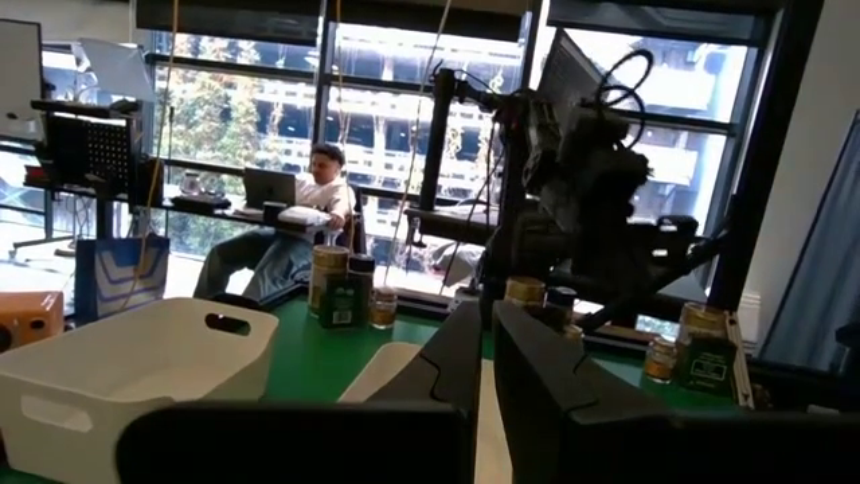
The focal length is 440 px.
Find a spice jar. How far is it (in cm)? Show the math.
Location: (661, 356)
Edge pixels: (655, 379), (666, 339)
Span in pixels = √((666 - 655)² + (379 - 339)²) = 41 px
Physical span ≈ 6.2 cm
Distance from the camera = focal length · physical span / span in pixels = 440 · 6.2 / 41 = 66.5 cm
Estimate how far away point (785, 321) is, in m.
2.462
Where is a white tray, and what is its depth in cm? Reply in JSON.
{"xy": [144, 360], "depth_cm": 46.0}
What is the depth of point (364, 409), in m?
0.035
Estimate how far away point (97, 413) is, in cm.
29.5
